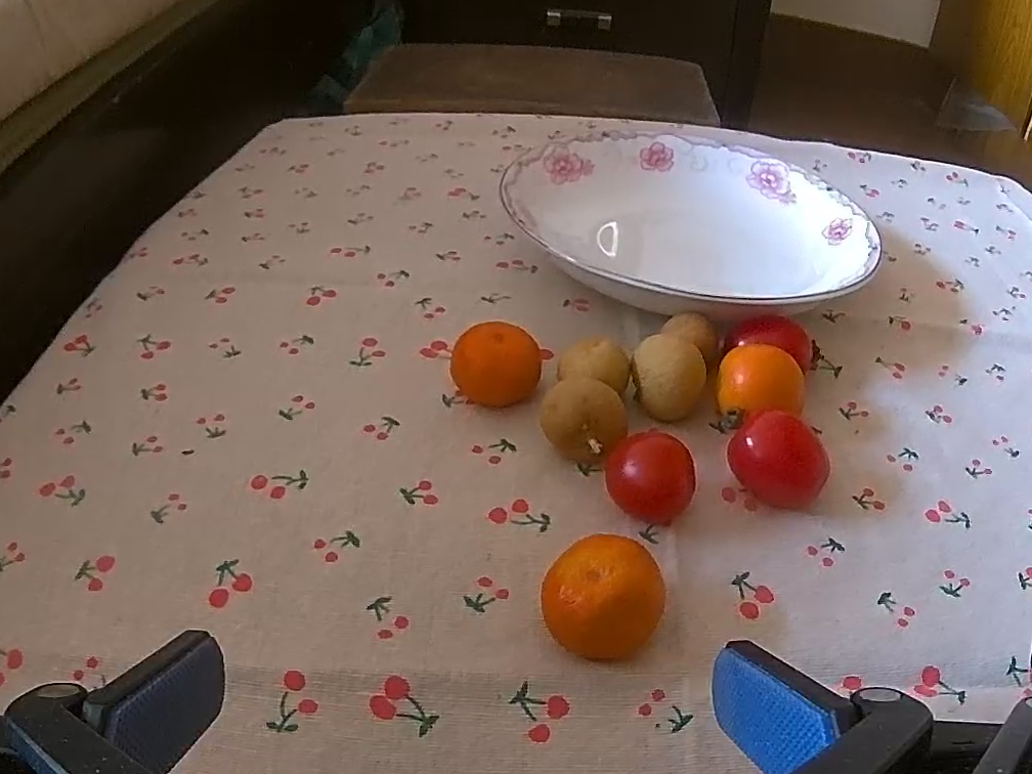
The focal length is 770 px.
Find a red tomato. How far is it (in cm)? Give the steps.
Pixel: (649, 468)
Edges: (619, 443), (684, 508)
Span in pixels = √((684 - 619)² + (508 - 443)²) = 92 px
True span ≈ 2.9 cm
Distance from the camera = focal length · true span / span in pixels = 770 · 2.9 / 92 = 24.3 cm
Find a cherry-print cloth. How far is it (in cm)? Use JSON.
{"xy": [246, 445], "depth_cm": 26.6}
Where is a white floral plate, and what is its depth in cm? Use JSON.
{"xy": [667, 223], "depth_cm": 37.5}
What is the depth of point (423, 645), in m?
0.213
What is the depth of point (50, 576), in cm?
22.1
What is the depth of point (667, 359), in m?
0.266
